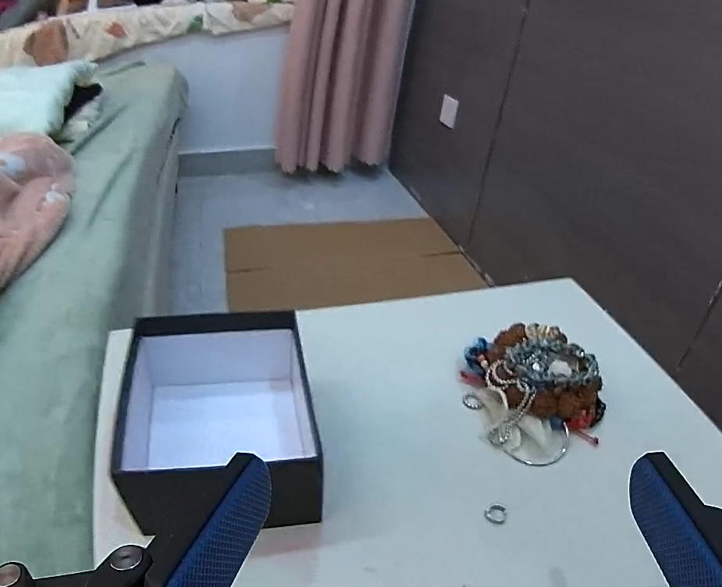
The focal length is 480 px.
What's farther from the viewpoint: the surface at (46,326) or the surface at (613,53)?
The surface at (613,53)

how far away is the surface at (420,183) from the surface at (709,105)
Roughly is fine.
1103 mm

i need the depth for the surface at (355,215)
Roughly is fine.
1524 mm

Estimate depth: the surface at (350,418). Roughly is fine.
303 mm

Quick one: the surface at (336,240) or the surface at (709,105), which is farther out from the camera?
The surface at (336,240)

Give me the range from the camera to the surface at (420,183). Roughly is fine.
1616 mm

